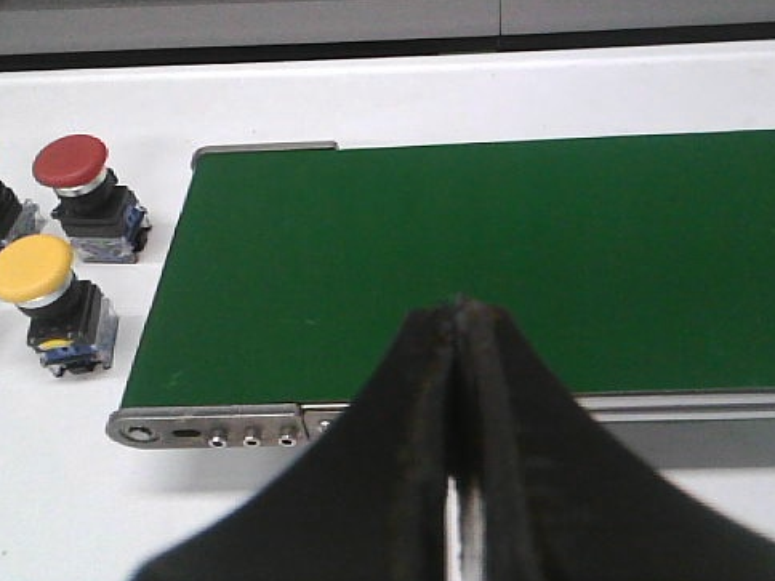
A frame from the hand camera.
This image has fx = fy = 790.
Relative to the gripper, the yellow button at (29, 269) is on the left.
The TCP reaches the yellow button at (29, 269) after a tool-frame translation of 19.1 cm left, 9.5 cm down and 23.7 cm forward.
